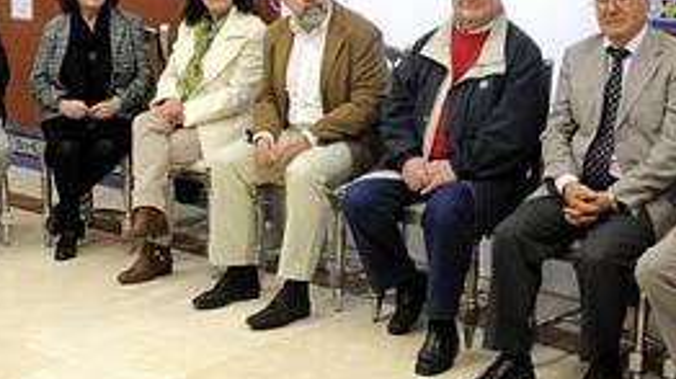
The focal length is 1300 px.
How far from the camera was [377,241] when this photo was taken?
4159 millimetres

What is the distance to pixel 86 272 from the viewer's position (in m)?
4.91

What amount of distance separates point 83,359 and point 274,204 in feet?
4.62

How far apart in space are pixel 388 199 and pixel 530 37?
71 cm

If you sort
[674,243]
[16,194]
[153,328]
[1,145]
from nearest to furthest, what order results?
[674,243]
[153,328]
[1,145]
[16,194]

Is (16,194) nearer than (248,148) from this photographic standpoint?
No

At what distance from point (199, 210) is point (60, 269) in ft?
2.97

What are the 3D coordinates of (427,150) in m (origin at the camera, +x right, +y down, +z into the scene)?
(0.29, -0.13, 4.21)

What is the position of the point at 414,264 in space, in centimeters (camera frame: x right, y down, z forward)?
(25, 25, 438)

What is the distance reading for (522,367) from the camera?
3.77 metres

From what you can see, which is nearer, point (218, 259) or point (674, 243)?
point (674, 243)

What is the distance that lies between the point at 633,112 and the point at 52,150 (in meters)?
2.41

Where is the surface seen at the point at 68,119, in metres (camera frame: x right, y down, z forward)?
(-1.08, -0.28, 5.12)

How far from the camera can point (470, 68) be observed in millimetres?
4111

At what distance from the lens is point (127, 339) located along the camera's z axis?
417 cm

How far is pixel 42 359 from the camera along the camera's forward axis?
3976 millimetres

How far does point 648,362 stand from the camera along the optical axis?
397 centimetres

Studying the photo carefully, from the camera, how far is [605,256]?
3.60m

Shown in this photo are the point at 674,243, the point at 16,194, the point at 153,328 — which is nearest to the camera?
the point at 674,243

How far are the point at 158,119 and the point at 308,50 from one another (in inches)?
26.8

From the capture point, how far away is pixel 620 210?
372 cm

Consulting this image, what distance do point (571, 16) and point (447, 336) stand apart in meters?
1.17
